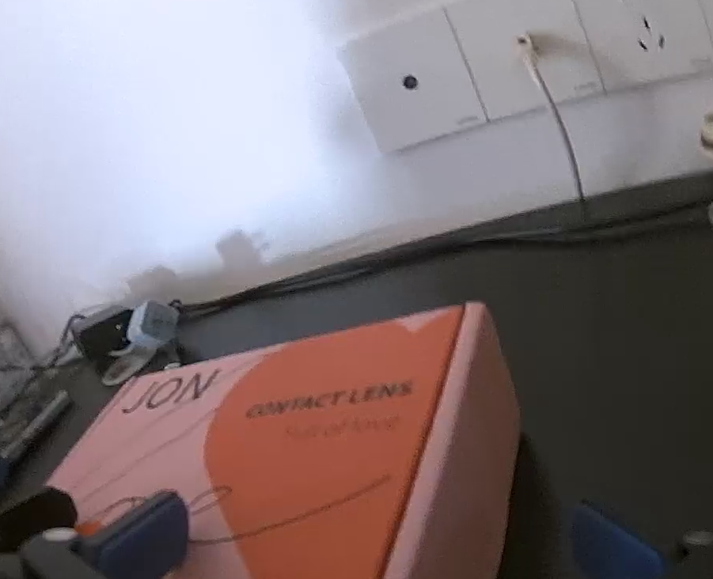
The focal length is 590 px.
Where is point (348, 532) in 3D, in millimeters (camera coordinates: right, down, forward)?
(-2, 55, 125)

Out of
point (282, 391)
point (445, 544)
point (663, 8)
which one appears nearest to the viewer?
point (445, 544)

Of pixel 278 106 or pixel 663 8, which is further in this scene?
pixel 278 106

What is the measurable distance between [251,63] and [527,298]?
0.285m

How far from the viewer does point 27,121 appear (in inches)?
20.72

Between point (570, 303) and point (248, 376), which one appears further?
point (570, 303)

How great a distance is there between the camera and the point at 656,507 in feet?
0.514

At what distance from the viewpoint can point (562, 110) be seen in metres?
0.378

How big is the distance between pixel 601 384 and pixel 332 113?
0.299 meters

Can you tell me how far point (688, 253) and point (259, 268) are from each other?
36.2 centimetres

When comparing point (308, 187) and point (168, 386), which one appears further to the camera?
point (308, 187)

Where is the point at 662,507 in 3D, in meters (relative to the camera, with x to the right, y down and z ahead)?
(0.095, 0.066, 0.155)

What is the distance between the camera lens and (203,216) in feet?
1.699

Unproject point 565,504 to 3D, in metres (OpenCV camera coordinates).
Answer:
(0.069, 0.070, 0.175)

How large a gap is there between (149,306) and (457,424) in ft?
1.165

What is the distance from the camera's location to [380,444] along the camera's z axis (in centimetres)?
14.8

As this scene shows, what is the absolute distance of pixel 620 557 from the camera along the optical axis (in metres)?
0.092

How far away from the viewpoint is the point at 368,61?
0.404m

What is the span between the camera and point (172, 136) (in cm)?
48.8

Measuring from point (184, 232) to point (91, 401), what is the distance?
0.584 ft

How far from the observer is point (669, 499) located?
157 millimetres

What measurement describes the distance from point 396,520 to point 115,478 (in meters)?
0.119

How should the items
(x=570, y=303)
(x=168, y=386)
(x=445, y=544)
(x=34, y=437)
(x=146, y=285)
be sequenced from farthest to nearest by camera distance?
1. (x=146, y=285)
2. (x=34, y=437)
3. (x=570, y=303)
4. (x=168, y=386)
5. (x=445, y=544)
